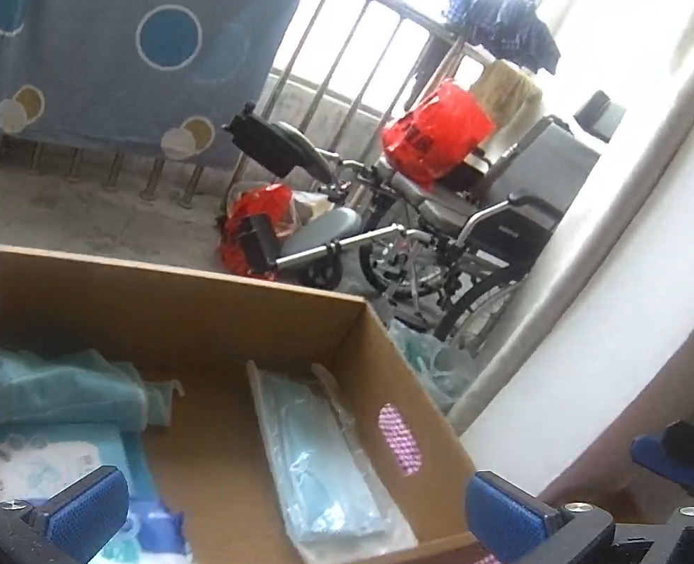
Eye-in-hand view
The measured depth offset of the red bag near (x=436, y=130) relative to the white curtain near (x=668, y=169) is 47.5 cm.
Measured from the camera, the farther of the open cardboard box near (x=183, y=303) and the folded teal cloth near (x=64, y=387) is the open cardboard box.
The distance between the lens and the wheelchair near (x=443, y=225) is 130.7 cm.
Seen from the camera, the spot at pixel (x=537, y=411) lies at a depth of 114.3 cm.
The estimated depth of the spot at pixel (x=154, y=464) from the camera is 37.2 cm.
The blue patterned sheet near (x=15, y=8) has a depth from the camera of 116.7 cm.
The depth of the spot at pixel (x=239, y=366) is 50.5 cm.
